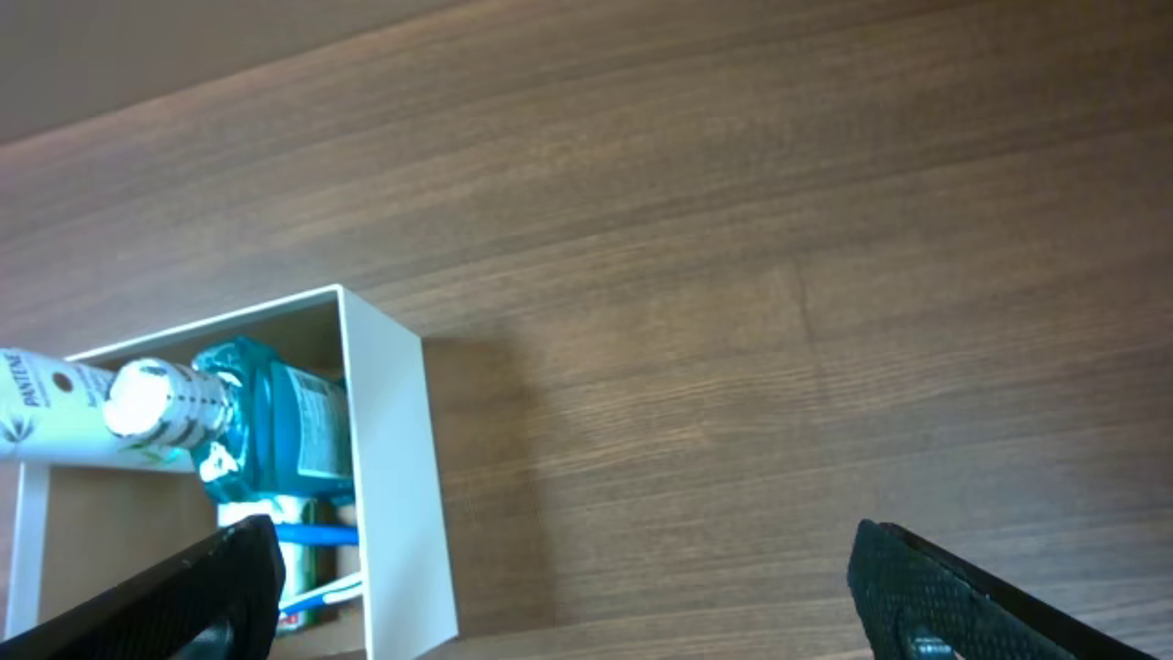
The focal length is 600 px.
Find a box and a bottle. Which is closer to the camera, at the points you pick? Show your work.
Box: at (107, 521), depth ~ 34.2 cm
Bottle: at (239, 409), depth ~ 25.5 cm
Depths: 25.5 < 34.2
Answer: bottle
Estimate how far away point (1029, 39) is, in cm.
39.8
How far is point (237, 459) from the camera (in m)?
0.253
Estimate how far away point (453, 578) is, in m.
0.353
